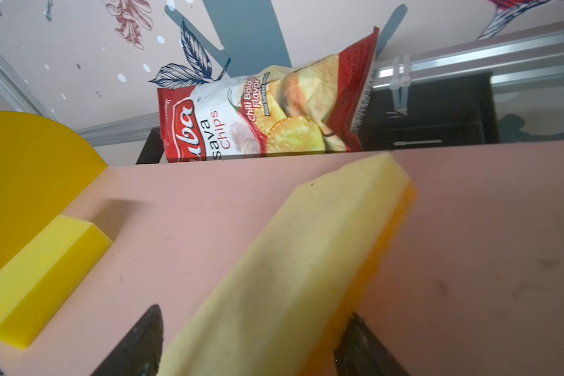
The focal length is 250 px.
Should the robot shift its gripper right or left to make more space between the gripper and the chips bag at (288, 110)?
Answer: Left.
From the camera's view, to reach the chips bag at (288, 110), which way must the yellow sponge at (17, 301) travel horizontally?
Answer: Right.
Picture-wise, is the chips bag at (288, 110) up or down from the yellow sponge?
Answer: Up.
